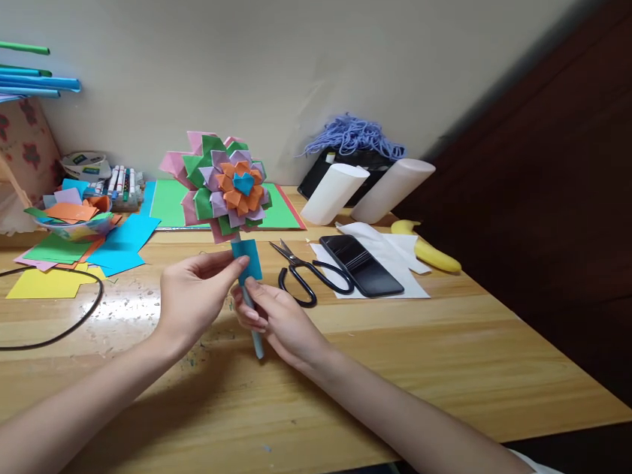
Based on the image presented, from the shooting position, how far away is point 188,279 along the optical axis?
0.610 feet

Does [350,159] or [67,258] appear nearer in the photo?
[67,258]

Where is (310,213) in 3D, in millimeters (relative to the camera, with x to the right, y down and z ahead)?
(-12, -64, 534)

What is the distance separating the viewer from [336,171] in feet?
1.496

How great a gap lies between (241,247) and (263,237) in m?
0.214

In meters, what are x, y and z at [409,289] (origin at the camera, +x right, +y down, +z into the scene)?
(0.136, 0.110, 0.485)

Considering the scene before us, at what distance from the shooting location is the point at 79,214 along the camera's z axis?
0.804 ft

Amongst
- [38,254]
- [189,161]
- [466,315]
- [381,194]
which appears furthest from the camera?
[381,194]

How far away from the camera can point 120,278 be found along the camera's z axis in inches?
10.89

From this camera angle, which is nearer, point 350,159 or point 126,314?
point 126,314

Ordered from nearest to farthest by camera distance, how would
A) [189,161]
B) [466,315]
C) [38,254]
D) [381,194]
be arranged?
[189,161] → [38,254] → [466,315] → [381,194]

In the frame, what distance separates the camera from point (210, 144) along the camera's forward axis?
0.180 m

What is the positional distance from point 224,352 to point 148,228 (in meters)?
0.285

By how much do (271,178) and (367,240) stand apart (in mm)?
292

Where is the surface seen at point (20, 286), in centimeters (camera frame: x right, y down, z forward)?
(-38.5, 9.7, 20.2)

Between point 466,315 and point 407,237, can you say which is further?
point 407,237

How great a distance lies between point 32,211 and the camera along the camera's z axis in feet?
0.710

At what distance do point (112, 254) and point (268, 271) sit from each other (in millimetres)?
258

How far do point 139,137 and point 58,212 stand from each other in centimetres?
25.3

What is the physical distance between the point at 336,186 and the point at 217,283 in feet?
1.120

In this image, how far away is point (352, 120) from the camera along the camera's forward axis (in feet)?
1.652

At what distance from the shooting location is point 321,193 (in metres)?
0.496

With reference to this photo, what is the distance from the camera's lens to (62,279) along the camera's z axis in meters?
0.234
